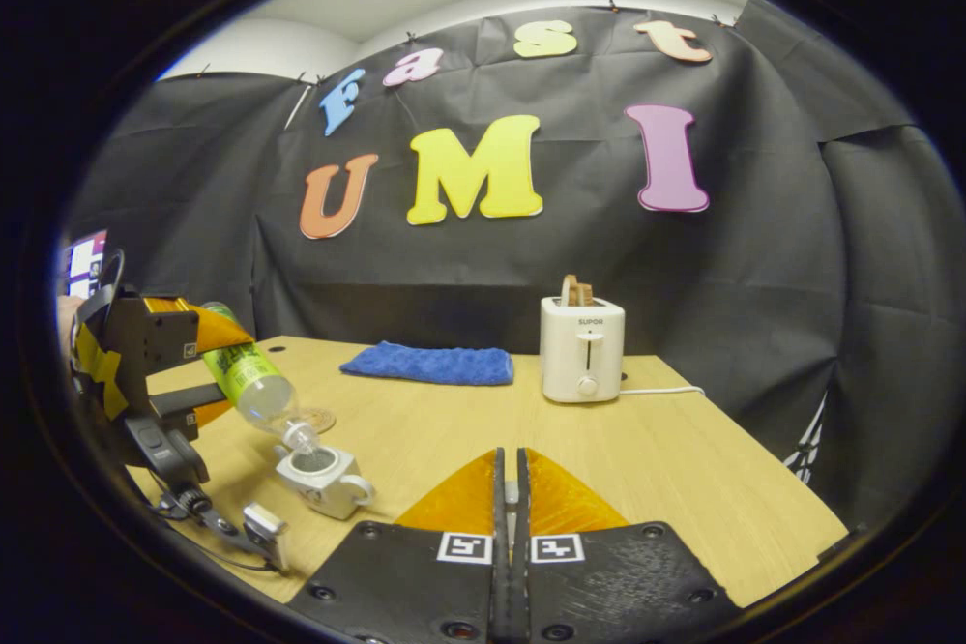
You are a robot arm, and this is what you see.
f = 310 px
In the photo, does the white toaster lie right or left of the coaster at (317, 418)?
right
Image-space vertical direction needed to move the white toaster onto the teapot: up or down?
down
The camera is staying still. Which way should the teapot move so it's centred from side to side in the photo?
right
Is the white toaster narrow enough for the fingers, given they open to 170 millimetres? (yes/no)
yes
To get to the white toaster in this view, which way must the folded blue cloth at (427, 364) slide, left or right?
right
